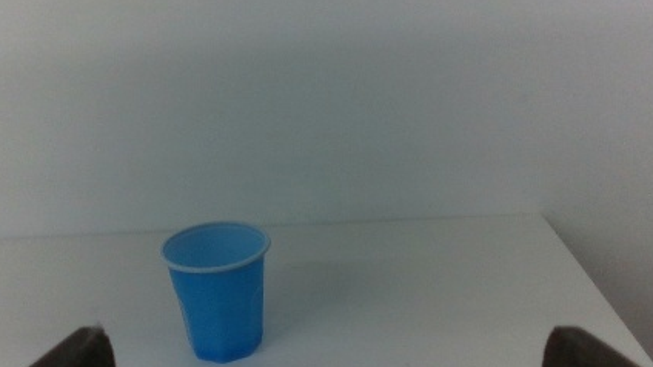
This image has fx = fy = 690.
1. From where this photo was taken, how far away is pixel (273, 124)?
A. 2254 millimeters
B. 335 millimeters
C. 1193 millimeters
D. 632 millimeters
D
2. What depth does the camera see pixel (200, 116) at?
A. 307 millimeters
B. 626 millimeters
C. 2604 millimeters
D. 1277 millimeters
B
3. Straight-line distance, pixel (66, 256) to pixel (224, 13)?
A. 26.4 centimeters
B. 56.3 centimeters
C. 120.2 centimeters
A
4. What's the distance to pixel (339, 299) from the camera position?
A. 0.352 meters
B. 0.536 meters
B
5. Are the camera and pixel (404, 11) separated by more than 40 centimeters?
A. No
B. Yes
B
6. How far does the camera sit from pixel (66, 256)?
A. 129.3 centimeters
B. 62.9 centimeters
B
